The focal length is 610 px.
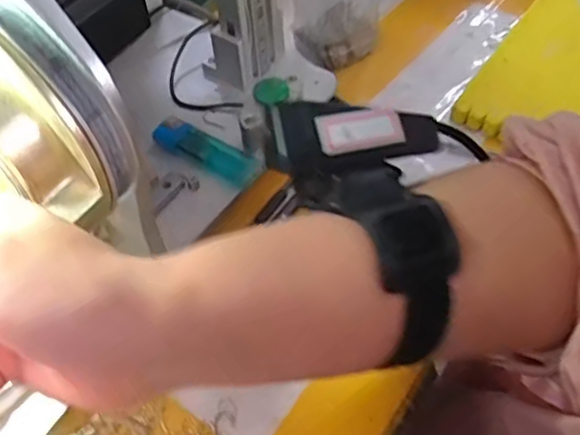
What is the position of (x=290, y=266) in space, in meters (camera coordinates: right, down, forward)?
(0.000, 0.017, 0.216)

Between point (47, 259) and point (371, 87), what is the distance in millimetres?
423

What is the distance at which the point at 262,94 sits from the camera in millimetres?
390

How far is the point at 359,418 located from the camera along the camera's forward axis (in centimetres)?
31.5

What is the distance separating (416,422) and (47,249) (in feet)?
1.126

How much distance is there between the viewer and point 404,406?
0.317 m

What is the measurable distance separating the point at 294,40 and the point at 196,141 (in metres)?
0.149

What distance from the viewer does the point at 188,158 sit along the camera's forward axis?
0.393 metres

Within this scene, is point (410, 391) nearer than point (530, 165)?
No

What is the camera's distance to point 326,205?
0.827 feet

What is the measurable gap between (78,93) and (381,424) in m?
0.216

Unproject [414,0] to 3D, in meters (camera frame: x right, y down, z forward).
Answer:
(0.109, -0.190, 0.541)

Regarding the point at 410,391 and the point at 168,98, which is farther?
the point at 168,98

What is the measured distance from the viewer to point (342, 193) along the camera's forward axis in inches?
9.82

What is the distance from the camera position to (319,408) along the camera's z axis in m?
0.318

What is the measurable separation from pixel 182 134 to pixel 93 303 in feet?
0.781

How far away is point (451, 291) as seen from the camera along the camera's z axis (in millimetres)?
238

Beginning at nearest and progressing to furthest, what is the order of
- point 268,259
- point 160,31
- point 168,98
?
1. point 268,259
2. point 168,98
3. point 160,31

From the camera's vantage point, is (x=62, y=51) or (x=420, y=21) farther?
(x=420, y=21)

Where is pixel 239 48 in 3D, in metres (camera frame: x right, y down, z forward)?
(-0.034, -0.115, 0.416)

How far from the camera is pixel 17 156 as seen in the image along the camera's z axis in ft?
0.697

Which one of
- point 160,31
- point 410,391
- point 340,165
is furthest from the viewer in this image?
point 160,31

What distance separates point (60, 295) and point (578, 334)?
0.196 metres
